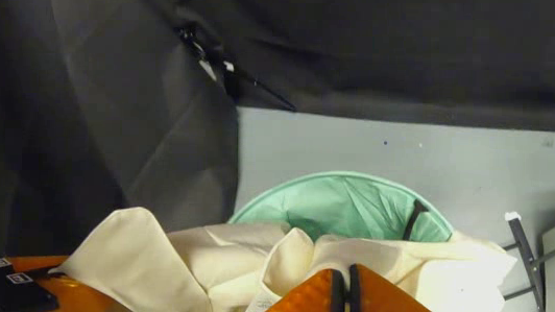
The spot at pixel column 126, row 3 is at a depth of 71 cm.
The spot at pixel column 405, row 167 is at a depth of 93 cm.
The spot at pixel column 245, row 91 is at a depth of 108 cm.
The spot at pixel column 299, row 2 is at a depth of 70 cm.
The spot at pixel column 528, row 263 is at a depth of 65 cm.
